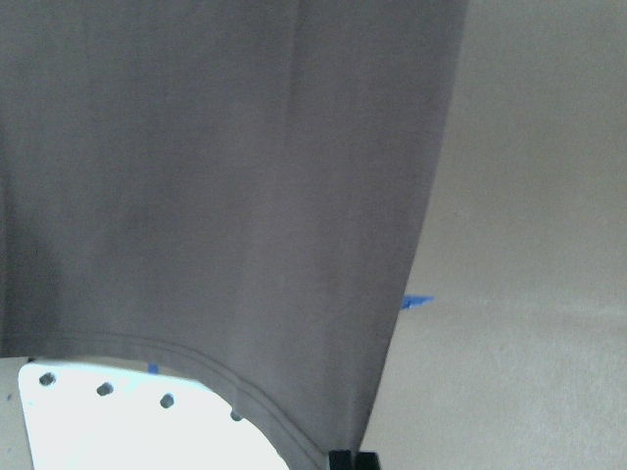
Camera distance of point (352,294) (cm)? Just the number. 24.7
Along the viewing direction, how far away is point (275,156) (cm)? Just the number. 26.4
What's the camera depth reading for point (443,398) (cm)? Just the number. 29.1
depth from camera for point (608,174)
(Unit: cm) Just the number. 24.1
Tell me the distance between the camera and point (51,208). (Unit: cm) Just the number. 29.5
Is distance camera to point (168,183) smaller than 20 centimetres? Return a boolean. False
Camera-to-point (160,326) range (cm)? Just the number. 28.6
